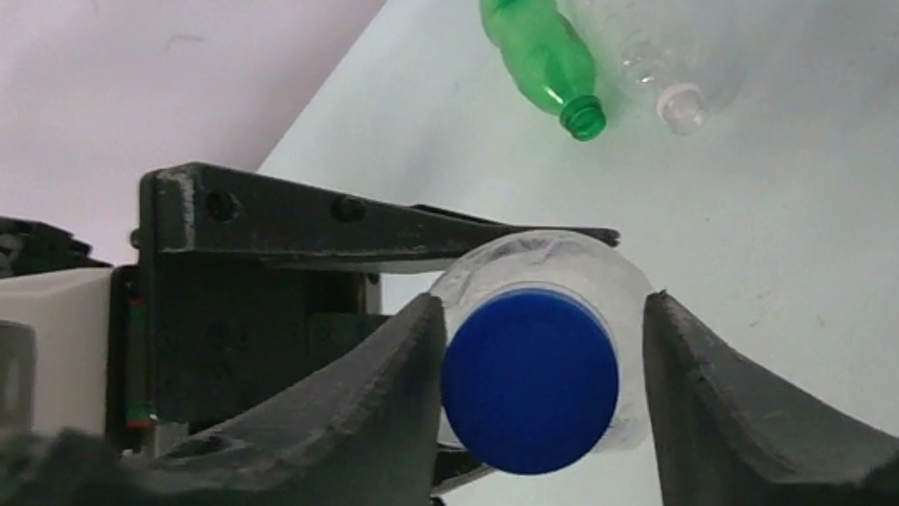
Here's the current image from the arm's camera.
the blue cap at 532,367 width: 1.1 in
depth of the green bottle at 547,55: 21.1 in
the blue cap at 532,367 depth: 4.5 in
